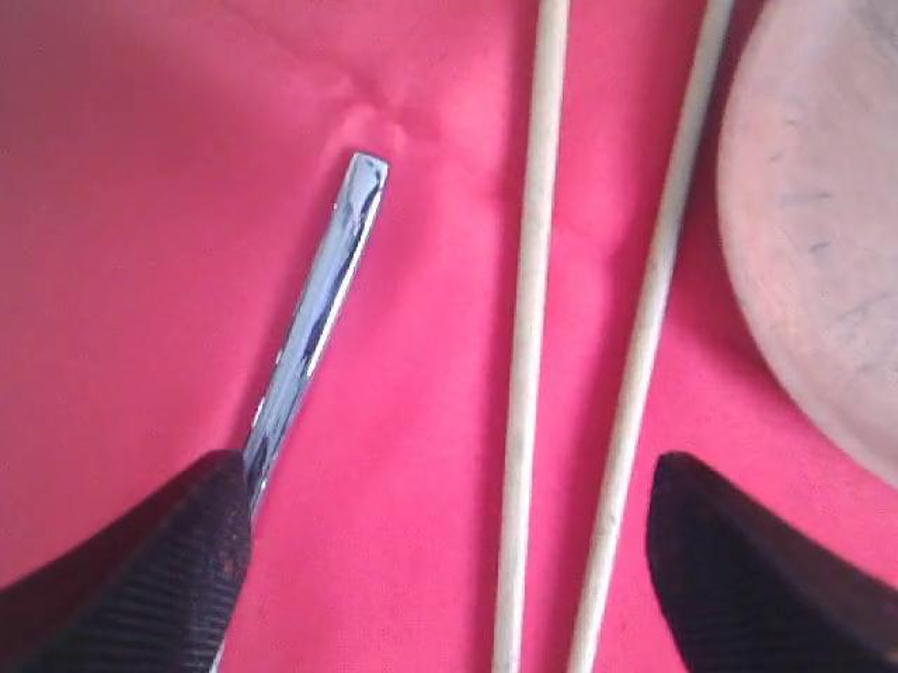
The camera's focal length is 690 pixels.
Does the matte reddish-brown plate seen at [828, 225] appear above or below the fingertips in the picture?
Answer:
above
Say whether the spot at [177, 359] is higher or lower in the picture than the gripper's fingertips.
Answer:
higher
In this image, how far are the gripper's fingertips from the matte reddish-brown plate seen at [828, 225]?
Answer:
10.0 cm
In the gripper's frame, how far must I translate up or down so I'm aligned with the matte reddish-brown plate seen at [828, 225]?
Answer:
3.8 cm up
